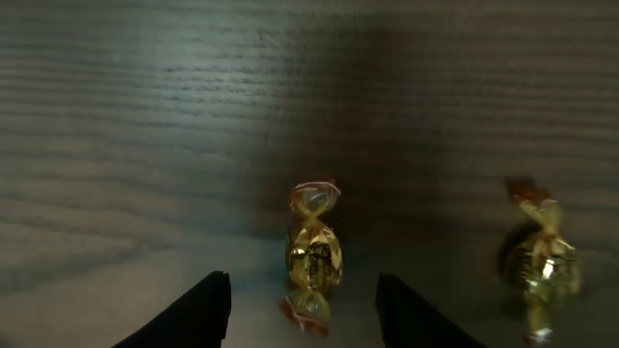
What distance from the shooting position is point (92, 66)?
102 mm

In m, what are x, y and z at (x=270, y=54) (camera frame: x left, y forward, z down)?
(0.012, 0.101, -0.039)

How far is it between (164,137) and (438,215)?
0.323 ft

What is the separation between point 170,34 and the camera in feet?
0.32

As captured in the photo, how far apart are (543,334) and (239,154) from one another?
0.430ft

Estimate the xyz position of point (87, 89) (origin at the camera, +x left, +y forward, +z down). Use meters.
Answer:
(0.074, 0.105, -0.029)

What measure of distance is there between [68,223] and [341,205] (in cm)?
10.1

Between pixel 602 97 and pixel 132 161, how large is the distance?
156 mm

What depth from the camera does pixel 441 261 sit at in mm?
115

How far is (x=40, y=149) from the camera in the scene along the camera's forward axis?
0.11m

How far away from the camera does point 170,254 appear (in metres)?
0.12

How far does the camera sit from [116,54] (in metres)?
0.10

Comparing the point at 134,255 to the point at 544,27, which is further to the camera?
the point at 134,255

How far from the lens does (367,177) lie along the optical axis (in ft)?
0.36

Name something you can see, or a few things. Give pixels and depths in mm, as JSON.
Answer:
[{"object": "gold candies", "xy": [313, 256], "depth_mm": 93}]

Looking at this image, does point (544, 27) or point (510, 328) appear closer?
point (544, 27)

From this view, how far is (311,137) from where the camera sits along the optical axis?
0.349 feet
